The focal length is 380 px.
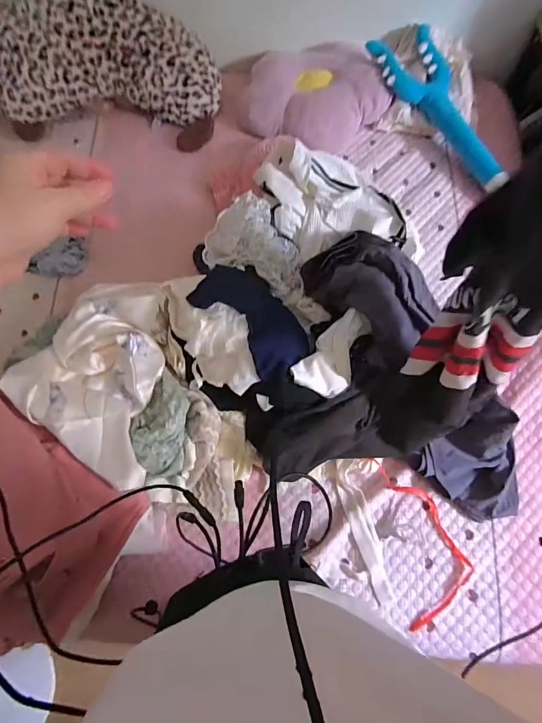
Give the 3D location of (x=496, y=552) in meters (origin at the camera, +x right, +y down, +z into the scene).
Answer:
(0.429, 0.363, 0.725)

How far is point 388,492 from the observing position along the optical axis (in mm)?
755

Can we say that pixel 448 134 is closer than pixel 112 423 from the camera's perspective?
No

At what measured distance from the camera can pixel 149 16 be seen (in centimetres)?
101.9

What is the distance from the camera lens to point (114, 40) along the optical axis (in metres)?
1.01

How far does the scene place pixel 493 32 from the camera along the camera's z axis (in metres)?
1.13

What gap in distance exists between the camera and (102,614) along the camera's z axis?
688mm

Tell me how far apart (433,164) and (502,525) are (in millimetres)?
911

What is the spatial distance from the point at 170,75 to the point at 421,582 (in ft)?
4.48

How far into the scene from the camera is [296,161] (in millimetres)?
904

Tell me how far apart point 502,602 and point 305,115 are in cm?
119.0

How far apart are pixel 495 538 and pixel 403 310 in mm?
478

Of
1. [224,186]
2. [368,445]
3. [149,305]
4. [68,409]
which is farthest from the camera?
[224,186]

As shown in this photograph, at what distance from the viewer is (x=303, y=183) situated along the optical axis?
2.990 ft

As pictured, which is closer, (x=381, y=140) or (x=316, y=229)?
(x=316, y=229)

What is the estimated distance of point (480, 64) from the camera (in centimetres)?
119.5

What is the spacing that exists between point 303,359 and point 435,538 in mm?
426

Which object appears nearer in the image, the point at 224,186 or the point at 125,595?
the point at 125,595

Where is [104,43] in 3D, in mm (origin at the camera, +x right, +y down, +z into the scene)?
(-439, -839, 1008)

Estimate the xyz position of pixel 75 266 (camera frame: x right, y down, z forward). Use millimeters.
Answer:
(-488, -236, 954)

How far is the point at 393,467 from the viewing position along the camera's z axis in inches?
30.04

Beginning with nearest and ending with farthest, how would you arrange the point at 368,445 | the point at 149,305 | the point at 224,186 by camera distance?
the point at 368,445 < the point at 149,305 < the point at 224,186

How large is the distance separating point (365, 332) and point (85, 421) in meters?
0.58
